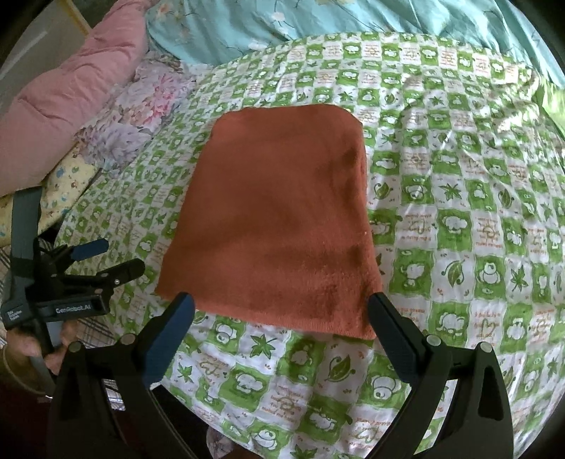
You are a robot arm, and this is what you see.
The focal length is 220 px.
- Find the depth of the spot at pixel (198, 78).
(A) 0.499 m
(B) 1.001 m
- A
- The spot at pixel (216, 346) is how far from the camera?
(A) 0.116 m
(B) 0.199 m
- B
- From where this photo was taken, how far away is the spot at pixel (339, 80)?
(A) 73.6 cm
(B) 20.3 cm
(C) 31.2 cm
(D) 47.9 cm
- C
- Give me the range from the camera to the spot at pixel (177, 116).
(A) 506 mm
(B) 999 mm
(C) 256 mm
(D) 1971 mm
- A
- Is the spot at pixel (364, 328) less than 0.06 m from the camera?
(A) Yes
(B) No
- B
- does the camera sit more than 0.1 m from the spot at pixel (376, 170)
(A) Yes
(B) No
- A
